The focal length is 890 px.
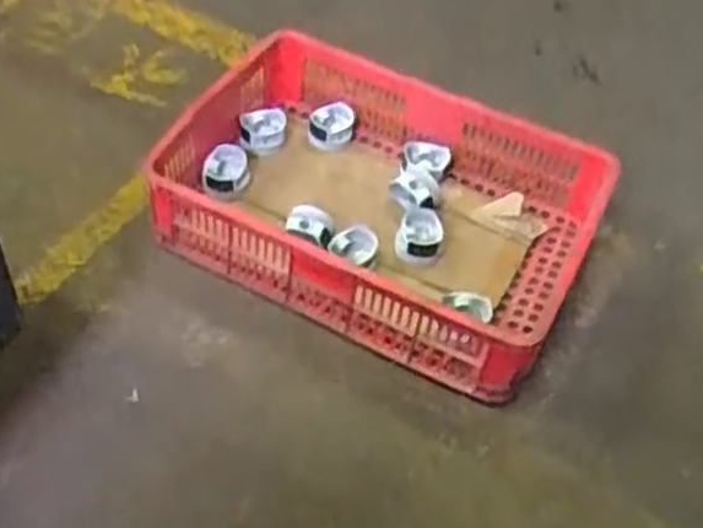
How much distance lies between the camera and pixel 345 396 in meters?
1.228

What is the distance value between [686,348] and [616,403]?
133 millimetres

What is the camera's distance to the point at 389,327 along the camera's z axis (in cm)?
123.9

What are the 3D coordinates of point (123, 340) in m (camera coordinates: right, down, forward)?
(-0.319, 0.107, 1.227)

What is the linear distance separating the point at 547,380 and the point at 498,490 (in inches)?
7.81

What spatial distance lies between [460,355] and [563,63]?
797 millimetres

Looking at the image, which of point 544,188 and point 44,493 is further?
point 544,188

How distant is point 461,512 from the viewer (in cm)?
113.1

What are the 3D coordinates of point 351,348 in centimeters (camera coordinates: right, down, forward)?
(0.0, 12.0, 127.1)

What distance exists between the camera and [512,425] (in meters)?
1.191

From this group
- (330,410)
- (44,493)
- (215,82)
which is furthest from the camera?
(215,82)

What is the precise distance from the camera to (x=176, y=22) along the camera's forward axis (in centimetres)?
164.2

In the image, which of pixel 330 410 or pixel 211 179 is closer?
pixel 330 410

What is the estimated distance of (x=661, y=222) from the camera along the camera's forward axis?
152.4 cm

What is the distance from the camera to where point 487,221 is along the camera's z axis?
1418mm

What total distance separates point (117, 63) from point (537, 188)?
82.4 cm

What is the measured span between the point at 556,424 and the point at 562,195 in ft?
1.369

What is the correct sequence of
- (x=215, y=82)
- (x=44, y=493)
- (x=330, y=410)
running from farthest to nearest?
(x=215, y=82) → (x=330, y=410) → (x=44, y=493)

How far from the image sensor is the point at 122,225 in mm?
1323

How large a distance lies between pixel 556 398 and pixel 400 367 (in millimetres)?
218

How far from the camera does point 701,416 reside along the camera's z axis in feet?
4.376

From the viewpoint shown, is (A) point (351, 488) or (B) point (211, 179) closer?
(A) point (351, 488)

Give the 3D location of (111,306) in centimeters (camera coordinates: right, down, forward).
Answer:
(-34.6, 6.1, 126.3)
